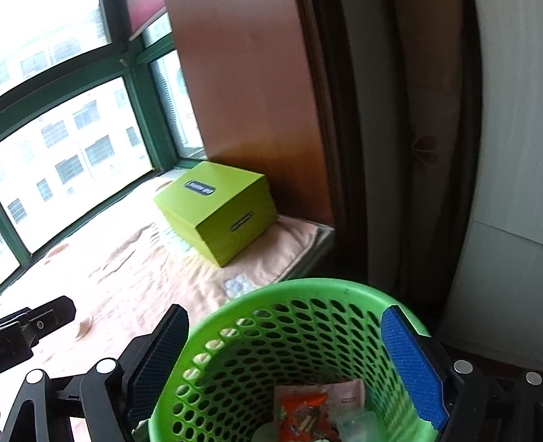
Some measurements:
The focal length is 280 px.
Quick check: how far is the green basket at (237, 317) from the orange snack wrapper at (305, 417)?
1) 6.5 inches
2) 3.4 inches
1) 6.5 inches
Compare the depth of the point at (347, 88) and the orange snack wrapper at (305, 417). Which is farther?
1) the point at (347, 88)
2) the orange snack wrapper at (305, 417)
1) the point at (347, 88)
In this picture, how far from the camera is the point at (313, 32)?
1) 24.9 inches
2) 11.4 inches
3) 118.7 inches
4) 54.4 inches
2) 11.4 inches
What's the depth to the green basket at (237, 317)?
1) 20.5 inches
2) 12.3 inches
2) 12.3 inches
